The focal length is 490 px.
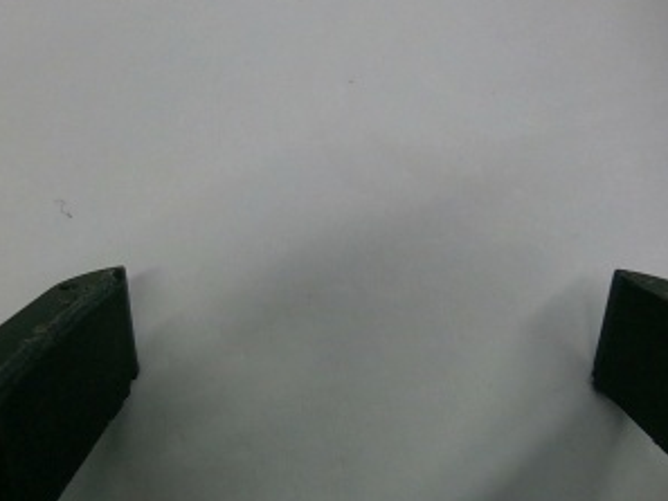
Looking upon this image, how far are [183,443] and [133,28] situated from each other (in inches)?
4.75

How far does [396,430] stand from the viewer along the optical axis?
0.10m

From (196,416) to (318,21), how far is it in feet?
0.38

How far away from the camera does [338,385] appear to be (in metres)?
0.10

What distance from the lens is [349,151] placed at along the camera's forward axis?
0.12 m

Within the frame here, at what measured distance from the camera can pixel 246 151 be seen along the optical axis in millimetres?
125

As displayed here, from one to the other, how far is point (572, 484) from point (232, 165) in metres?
0.10

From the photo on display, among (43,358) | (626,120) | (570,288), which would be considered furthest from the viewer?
(626,120)

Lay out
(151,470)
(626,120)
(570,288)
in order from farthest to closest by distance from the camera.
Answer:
(626,120) > (570,288) > (151,470)

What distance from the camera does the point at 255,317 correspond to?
105mm

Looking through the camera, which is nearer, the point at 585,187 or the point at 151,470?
the point at 151,470

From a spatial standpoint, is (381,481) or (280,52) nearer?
(381,481)

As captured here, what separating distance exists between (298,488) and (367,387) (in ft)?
0.08

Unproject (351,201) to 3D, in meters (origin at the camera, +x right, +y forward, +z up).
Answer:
(0.004, 0.119, 0.012)

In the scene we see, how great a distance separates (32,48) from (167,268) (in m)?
0.09

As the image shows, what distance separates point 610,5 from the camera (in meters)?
0.15

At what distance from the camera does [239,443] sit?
0.09 m

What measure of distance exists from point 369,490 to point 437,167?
7.6cm

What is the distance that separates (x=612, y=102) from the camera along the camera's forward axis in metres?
0.13

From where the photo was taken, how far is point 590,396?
9.3 cm

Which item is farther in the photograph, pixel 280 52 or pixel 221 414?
pixel 280 52

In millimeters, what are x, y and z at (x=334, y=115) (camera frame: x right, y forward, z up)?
(0, 131, 36)

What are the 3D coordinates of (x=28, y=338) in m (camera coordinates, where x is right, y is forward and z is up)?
(-0.039, 0.061, -0.011)
